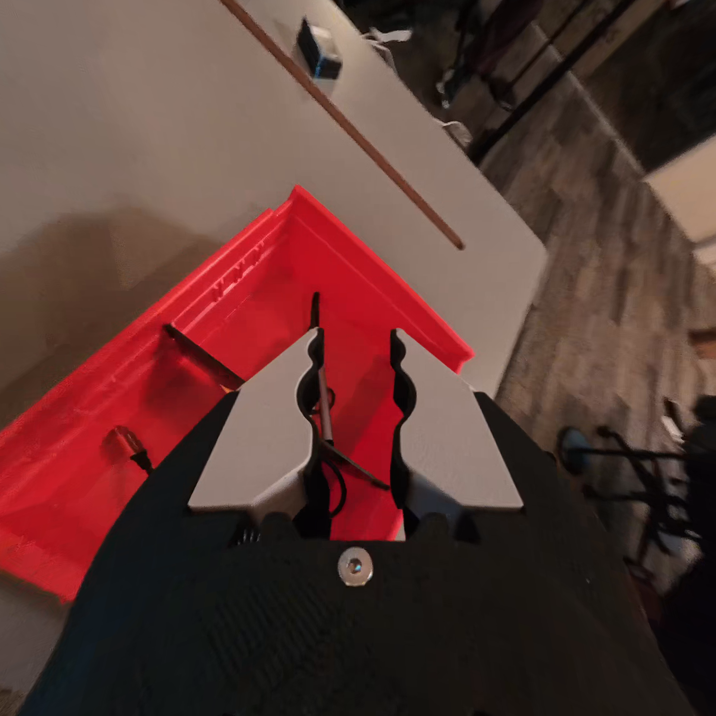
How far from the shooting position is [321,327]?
0.331 m

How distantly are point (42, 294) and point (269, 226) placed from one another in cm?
18.6

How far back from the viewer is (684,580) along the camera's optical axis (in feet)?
3.649

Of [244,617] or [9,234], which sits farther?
[9,234]

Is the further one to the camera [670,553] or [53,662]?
[670,553]

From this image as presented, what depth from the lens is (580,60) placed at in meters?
2.598

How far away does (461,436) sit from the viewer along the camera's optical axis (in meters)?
0.079

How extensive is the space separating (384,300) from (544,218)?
223.0 cm

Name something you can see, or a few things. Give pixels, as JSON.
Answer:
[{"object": "slim grey hub", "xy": [324, 403]}]

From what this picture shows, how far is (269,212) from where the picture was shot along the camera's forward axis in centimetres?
22.1

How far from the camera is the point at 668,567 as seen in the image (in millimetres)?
1716

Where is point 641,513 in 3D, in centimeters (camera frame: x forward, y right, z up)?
(174.1, 164.1, -90.0)

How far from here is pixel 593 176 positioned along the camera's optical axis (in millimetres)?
2431

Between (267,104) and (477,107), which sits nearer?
(267,104)

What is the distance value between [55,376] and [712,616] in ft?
5.755

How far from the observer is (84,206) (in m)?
0.259

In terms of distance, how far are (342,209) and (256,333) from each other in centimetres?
20.1

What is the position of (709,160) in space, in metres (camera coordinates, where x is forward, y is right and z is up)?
(2.598, 3.040, 1.708)
